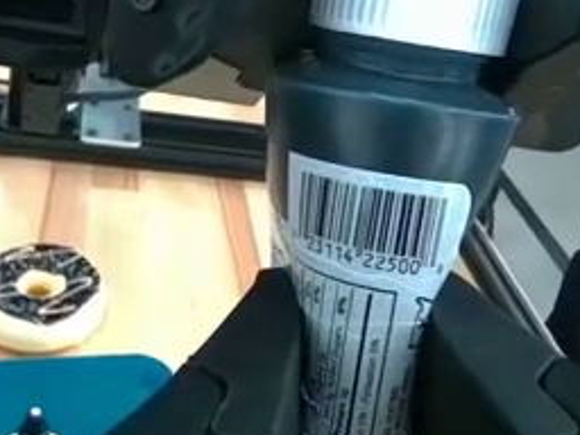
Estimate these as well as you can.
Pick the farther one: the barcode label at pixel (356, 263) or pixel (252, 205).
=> Pixel (252, 205)
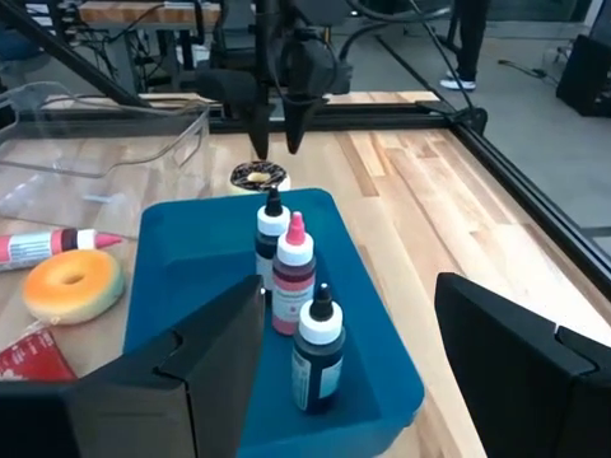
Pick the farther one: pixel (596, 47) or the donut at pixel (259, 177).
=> Pixel (596, 47)
